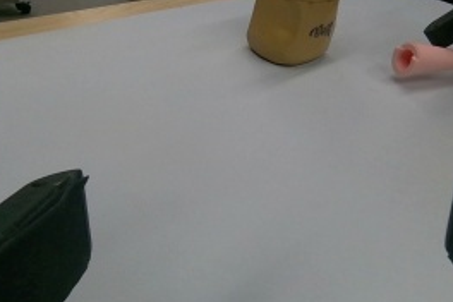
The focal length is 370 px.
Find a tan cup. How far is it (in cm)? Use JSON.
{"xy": [295, 7], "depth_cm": 31.5}
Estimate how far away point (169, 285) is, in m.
0.169
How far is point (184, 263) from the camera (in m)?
0.178
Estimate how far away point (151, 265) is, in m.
0.176
